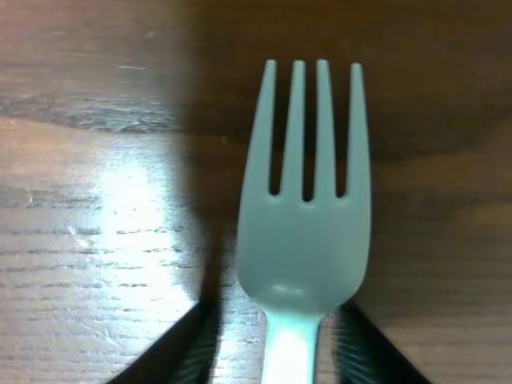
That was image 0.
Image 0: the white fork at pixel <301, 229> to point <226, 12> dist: 4 cm.
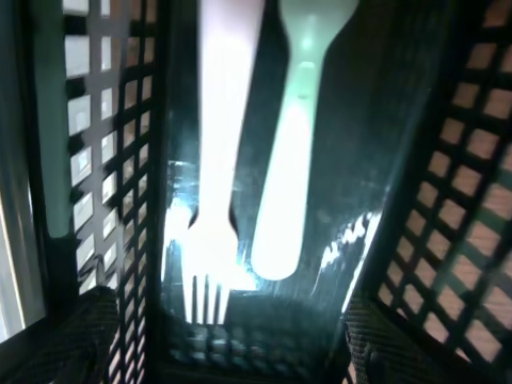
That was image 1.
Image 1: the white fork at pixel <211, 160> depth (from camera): 14 cm.
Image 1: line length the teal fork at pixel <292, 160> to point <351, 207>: 3 cm.
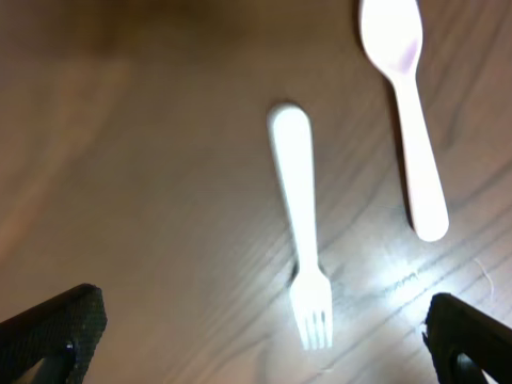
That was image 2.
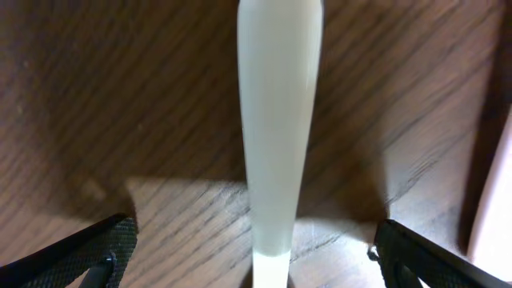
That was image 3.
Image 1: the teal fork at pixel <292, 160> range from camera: 14 cm.
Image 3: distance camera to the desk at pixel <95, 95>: 8 cm.
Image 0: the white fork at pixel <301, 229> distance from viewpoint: 7 cm.
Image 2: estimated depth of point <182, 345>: 25 cm.
